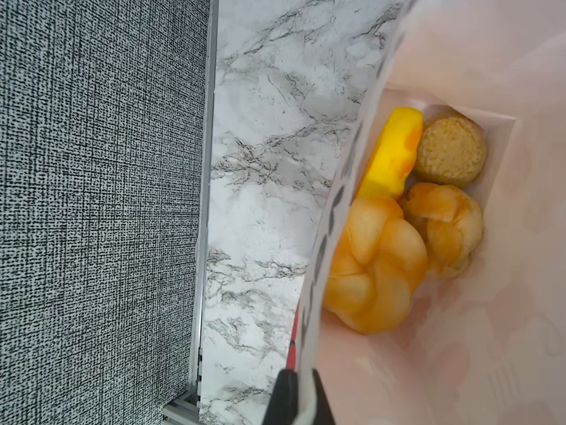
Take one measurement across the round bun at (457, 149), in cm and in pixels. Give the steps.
True size ≈ 4.7 cm
Edges: (419, 142), (487, 156)
Size in pixels = √((487 − 419)² + (156 − 142)²) = 69 px
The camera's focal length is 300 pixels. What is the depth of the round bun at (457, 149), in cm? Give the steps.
Depth = focal length × true size / size in pixels = 300 × 4.7 / 69 = 20.4 cm
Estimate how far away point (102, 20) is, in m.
0.333
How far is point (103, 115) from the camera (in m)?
0.342
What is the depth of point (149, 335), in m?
0.419
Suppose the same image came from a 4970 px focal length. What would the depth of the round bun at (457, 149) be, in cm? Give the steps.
Depth = focal length × true size / size in pixels = 4970 × 4.7 / 69 = 338.5 cm
